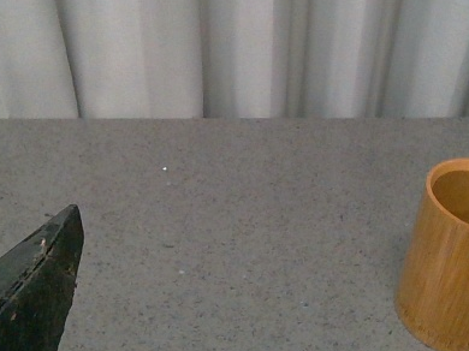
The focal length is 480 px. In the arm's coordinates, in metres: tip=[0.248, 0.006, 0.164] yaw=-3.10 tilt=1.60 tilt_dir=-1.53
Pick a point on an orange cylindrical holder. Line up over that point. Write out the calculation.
Orange cylindrical holder: pixel (459, 278)
Going straight down, the gripper lands: below the image
Error right in the image ≈ 0.141 m
Error up in the image ≈ 0.154 m
Image right, in the arm's axes = (cos(yaw), sin(yaw)) = (cos(-3.10), sin(-3.10)) = (-0.999, -0.042)
Image up, in the arm's axes = (-sin(yaw), cos(yaw)) = (0.042, -0.999)
Move = error right × image right + error up × image up = 0.141 × (-0.999, -0.042) + 0.154 × (0.042, -0.999) = (-0.134, -0.160) m
Goal = tip + move = (0.248, 0.006) + (-0.134, -0.160) = (0.114, -0.154) m
Distance to move = √((-0.134)² + (-0.160)²) = 0.209 m
Lined up already (within 0.02 m)? 0.209 ≥ 0.02, so no
